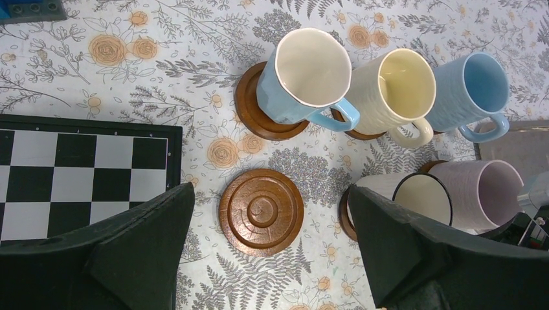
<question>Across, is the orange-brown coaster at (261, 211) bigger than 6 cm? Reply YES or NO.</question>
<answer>YES</answer>
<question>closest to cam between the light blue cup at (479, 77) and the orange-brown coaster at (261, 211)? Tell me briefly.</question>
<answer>the orange-brown coaster</answer>
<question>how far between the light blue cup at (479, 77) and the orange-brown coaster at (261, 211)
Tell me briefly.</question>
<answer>Approximately 38 cm.</answer>
